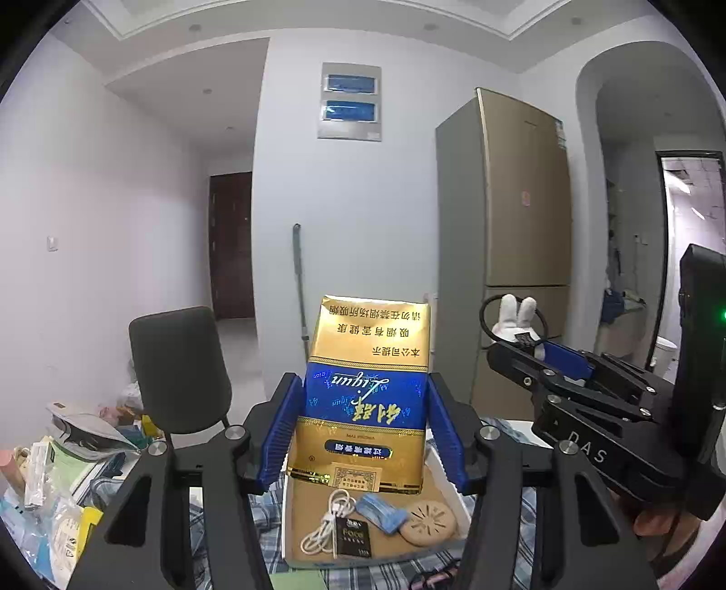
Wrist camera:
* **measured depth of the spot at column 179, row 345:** 0.83 meters
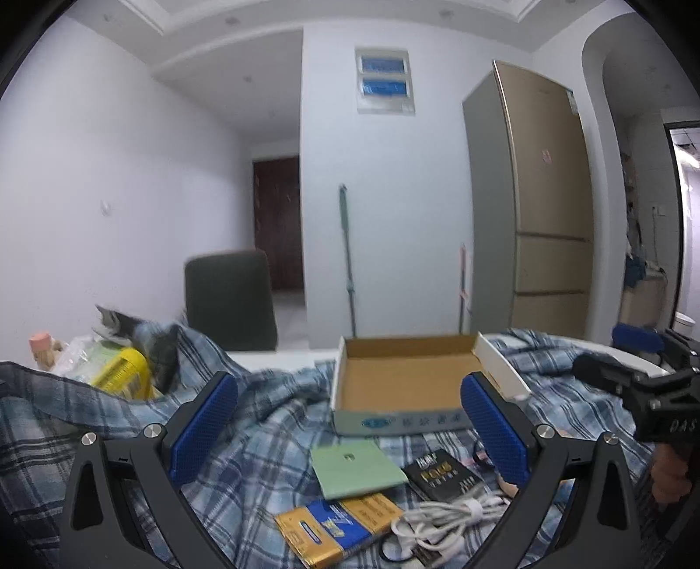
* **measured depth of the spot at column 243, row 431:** 0.25 meters
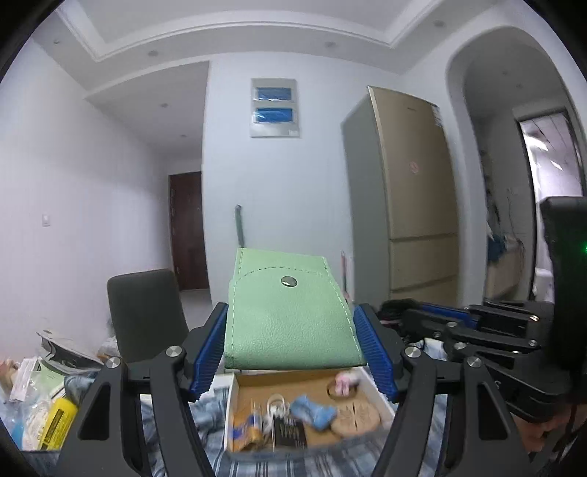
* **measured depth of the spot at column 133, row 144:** 2.19 meters
